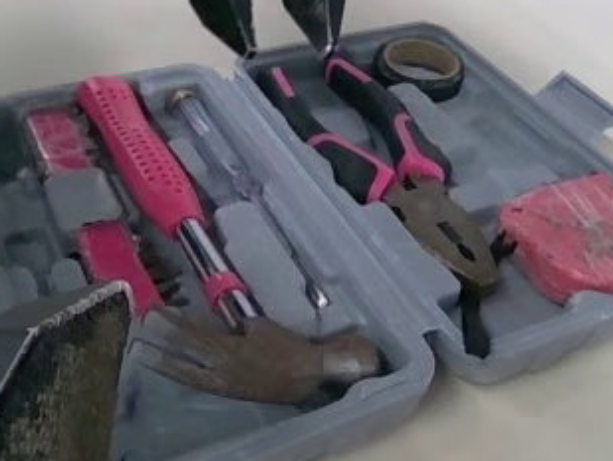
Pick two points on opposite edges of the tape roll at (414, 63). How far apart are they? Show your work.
Actual span ≈ 4.2 cm
Endpoints: (378, 52), (463, 79)
Span in pixels = √((463 − 378)² + (79 − 52)²) = 89 px
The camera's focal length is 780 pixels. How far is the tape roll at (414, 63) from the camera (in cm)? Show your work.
Distance from the camera = focal length × actual span / span in pixels = 780 × 4.2 / 89 = 36.8 cm
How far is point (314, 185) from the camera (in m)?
0.291
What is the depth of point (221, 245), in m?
0.271
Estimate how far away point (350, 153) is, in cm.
30.7
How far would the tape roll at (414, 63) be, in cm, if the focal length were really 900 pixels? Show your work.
Distance from the camera = focal length × actual span / span in pixels = 900 × 4.2 / 89 = 42.5 cm
